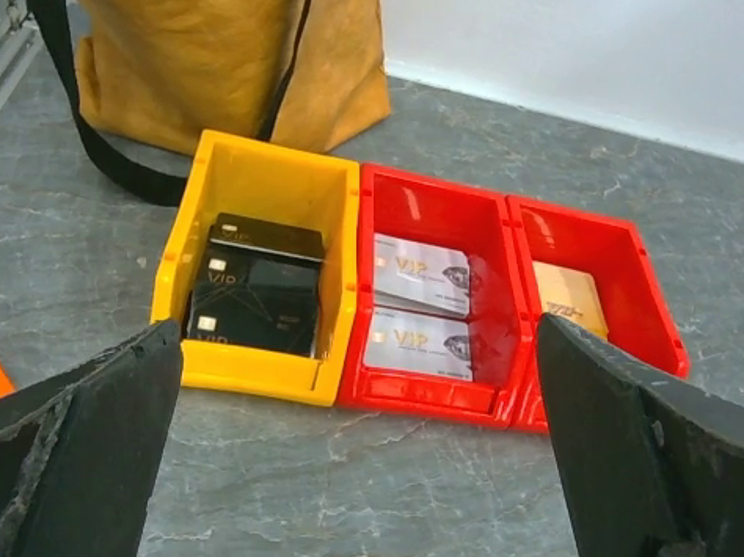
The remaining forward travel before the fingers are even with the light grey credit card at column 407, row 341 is 17 centimeters.
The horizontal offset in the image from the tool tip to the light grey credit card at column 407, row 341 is 3 centimeters right.
